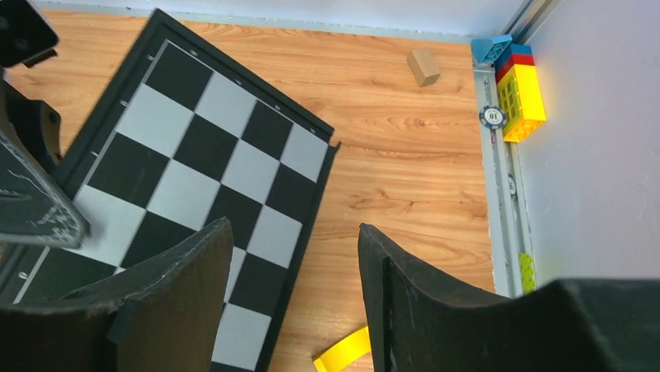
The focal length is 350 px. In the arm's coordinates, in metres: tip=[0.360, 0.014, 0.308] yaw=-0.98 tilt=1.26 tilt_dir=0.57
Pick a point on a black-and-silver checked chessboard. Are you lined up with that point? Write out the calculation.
Black-and-silver checked chessboard: at (199, 150)
Where the gripper would land if it went straight down: (294, 271)
Error right in the image ≈ -0.064 m
Error up in the image ≈ 0.071 m
Image right, in the arm's axes = (cos(yaw), sin(yaw)) = (cos(-0.98), sin(-0.98)) = (0.557, -0.830)
Image up, in the arm's axes = (-sin(yaw), cos(yaw)) = (0.830, 0.557)
Move = error right * image right + error up * image up = -0.064 * (0.557, -0.830) + 0.071 * (0.830, 0.557) = (0.023, 0.093) m
Goal = tip + move = (0.360, 0.014) + (0.023, 0.093) = (0.383, 0.107) m
Length of the move = sqrt(0.023^2 + 0.093^2) = 0.096 m
Lined up (within 0.02 m)? 0.096 >= 0.02, so no
